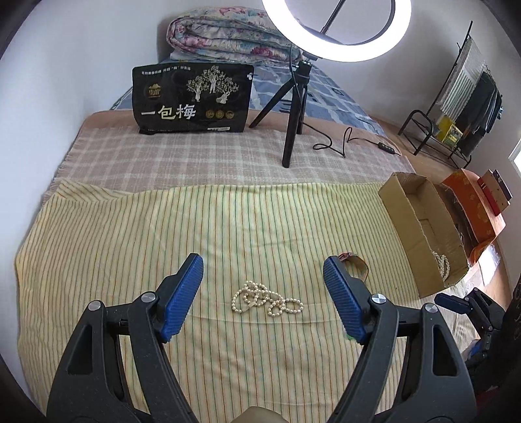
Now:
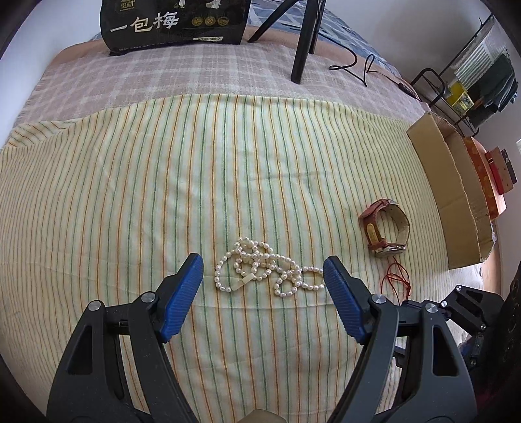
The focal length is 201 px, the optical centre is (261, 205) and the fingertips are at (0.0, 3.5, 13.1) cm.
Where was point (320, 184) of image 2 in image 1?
[298, 247]
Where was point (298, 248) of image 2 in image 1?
[283, 287]
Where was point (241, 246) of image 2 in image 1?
[248, 286]
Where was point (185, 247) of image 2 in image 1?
[213, 286]
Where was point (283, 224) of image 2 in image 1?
[273, 273]
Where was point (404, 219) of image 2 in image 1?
[364, 265]
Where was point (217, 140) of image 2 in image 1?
[231, 220]
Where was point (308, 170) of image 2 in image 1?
[290, 238]
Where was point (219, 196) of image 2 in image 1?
[234, 257]
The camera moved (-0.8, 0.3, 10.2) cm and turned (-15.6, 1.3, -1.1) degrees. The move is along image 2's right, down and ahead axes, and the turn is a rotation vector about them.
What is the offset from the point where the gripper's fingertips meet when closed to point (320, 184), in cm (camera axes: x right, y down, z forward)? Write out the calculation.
In image 1: (298, 247)
Lens distortion: small
Corrected for the turn = (298, 247) rotated by (15.6, -1.3, 1.1) degrees = (292, 192)
Parallax in x = 292 - 320 = -28 px
Pixels from centre = 292 - 261 = 31 px
Depth = (focal length * move right - pixels from centre * move ahead) / parallax = (201 * (-0.8) - 31 * 10.2) / (-28) = (-160.8 - 316.2) / (-28) = -477 / (-28) = 17.0 cm
Right of the camera = (x - centre x) * depth / focal length = (320 - 261) * 17.0 / 201 = 5.0 cm
Down from the camera = (y - centre y) * depth / focal length = (184 - 205) * 17.0 / 201 = -1.8 cm
Offset = (right, down, depth) - fingertips = (5.0, -1.8, 17.0) - (0.0, 3.5, 13.1) = (5.0, -5.3, 3.9) cm
Between the fingers? no
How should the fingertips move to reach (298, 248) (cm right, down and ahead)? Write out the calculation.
In image 1: (283, 287)
Lens distortion: small
Corrected for the turn = (283, 287) rotated by (15.6, -1.3, 1.1) degrees = (276, 228)
Parallax in x = 276 - 298 = -22 px
Pixels from centre = 276 - 261 = 15 px
Depth = (focal length * move right - pixels from centre * move ahead) / parallax = (201 * (-0.8) - 15 * 10.2) / (-22) = (-160.8 - 153) / (-22) = -313.8 / (-22) = 14.3 cm
Right of the camera = (x - centre x) * depth / focal length = (298 - 261) * 14.3 / 201 = 2.6 cm
Down from the camera = (y - centre y) * depth / focal length = (248 - 205) * 14.3 / 201 = 3.1 cm
Offset = (right, down, depth) - fingertips = (2.6, 3.1, 14.3) - (0.0, 3.5, 13.1) = (2.6, -0.4, 1.2) cm
Between the fingers? maybe
